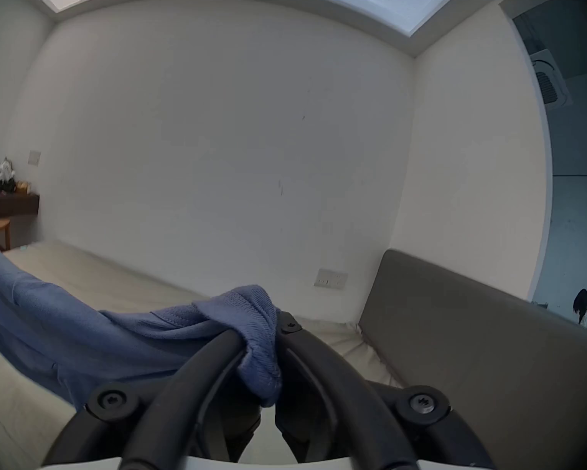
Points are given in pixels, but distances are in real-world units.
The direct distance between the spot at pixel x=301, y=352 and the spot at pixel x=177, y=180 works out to 1094 mm.
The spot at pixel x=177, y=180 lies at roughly 951 mm from the camera.
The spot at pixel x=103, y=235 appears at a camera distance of 910 mm.
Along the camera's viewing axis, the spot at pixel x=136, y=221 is 940 mm out.
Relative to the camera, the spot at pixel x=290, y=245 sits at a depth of 1101 mm.
